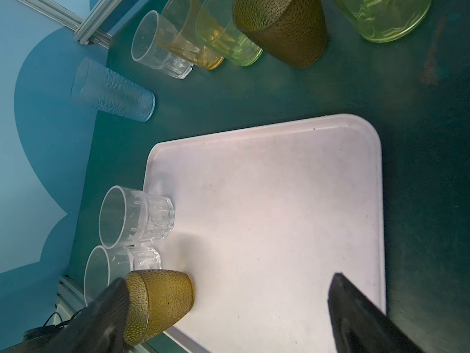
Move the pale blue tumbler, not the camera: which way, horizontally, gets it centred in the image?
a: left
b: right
b: right
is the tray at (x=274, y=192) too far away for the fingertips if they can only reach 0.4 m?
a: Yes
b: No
b: No
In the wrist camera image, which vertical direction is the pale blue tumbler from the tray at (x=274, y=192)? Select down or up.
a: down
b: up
b: up
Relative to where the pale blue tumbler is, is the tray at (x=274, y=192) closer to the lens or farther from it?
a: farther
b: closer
b: closer
